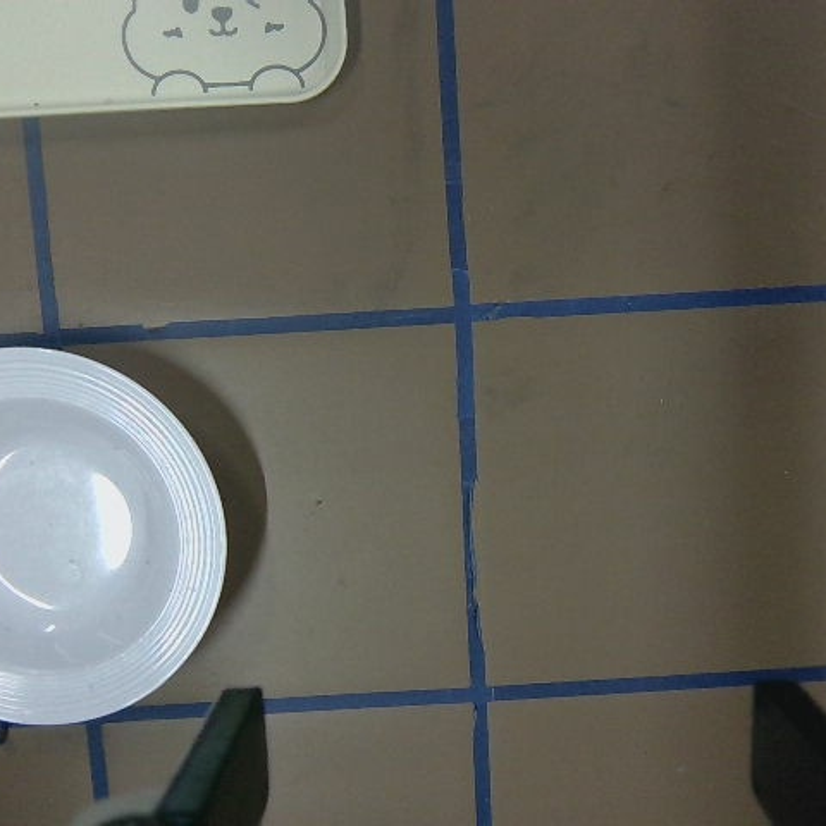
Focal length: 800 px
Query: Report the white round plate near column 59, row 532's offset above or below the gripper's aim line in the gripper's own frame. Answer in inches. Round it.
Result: Down: 2 in.
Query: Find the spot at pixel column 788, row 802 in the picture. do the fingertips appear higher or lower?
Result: Higher.
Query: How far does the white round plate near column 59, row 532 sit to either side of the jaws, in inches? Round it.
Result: Left: 10 in.
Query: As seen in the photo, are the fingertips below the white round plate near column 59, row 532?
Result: Yes.
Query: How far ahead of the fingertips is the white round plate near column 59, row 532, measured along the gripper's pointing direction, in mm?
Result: Around 326 mm.
